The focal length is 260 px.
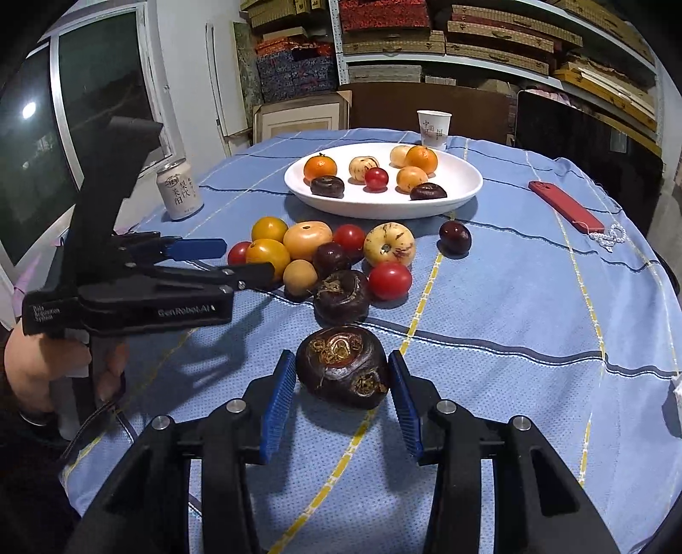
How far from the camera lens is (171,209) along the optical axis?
335mm

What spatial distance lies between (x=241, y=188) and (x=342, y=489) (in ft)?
1.43

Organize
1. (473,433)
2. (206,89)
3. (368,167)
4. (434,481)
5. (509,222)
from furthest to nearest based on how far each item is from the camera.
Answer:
(206,89)
(368,167)
(509,222)
(434,481)
(473,433)

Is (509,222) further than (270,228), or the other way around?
(509,222)

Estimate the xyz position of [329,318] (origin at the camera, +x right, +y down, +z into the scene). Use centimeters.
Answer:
(-0.9, 1.8, 17.3)

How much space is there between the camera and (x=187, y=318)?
0.363ft

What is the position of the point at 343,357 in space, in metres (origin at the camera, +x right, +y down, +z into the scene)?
(0.000, 0.030, 0.114)

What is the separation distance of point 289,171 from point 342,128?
1125mm

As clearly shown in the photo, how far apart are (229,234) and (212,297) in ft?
0.66

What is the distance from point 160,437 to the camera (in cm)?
5.5

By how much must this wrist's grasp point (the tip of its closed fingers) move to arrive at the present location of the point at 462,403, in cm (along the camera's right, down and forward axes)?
(6.8, 2.8, 0.1)

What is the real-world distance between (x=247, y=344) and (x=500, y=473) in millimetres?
168

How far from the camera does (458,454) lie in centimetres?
5.5

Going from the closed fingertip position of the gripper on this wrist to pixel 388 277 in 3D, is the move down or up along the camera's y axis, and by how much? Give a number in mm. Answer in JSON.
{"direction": "up", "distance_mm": 46}

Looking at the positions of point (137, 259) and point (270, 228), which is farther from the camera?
point (270, 228)

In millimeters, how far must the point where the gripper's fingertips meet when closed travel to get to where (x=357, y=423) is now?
37

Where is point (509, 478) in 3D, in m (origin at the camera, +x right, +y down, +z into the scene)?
(0.047, 0.052, 0.048)

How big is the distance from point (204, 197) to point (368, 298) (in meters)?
0.39

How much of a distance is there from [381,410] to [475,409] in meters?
0.06

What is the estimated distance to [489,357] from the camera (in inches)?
5.81

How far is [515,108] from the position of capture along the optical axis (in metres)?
0.82

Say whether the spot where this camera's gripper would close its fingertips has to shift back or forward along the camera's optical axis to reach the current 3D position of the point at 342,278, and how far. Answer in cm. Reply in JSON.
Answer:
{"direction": "forward", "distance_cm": 5.3}

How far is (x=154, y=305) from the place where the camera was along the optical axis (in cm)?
9.6

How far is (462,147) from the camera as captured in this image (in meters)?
0.47

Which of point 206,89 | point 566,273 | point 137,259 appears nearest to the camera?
point 137,259

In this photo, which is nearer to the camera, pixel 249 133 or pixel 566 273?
pixel 566 273

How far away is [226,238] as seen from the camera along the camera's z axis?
0.933 feet
